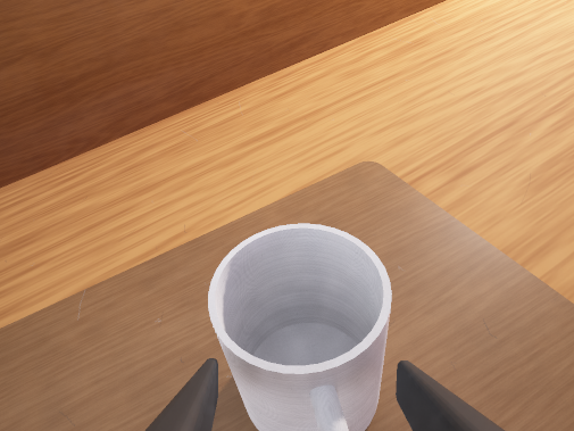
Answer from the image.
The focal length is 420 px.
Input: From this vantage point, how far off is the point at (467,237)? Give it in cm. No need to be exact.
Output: 29
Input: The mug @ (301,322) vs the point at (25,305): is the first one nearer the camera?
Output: yes
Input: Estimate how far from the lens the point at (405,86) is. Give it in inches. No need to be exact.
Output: 18
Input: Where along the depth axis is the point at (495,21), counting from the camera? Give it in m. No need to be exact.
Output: 0.55
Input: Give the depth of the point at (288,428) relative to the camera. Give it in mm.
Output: 181
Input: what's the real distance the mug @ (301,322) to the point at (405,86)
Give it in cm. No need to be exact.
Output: 31
